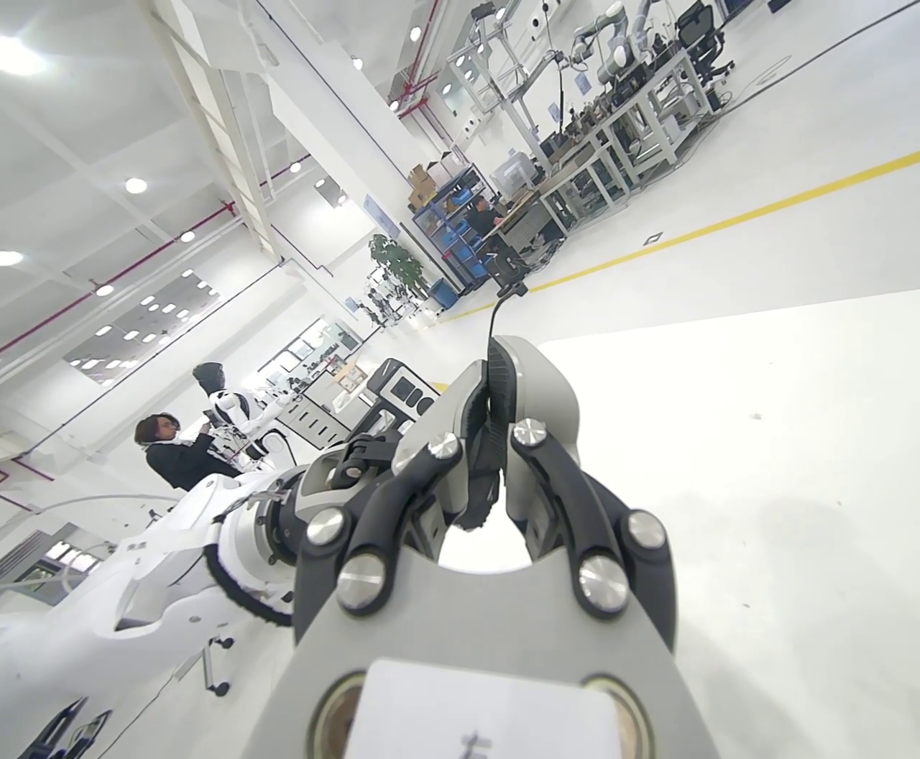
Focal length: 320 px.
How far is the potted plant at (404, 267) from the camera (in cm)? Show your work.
True span ≈ 126.8 cm
Endpoints: (371, 238), (428, 287)
Apparent span = √((428 − 371)² + (287 − 238)²) = 75 px
Depth = focal length × true span ÷ apparent span = 320 × 126.8 ÷ 75 = 541.0 cm
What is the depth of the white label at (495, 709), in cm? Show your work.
True span ≈ 3.6 cm
Endpoints: (358, 709), (614, 709)
Apparent span = 614 − 358 = 256 px
Depth = focal length × true span ÷ apparent span = 320 × 3.6 ÷ 256 = 4.5 cm
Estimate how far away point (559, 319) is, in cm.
256.4
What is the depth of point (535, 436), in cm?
8.5
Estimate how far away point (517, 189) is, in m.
4.16
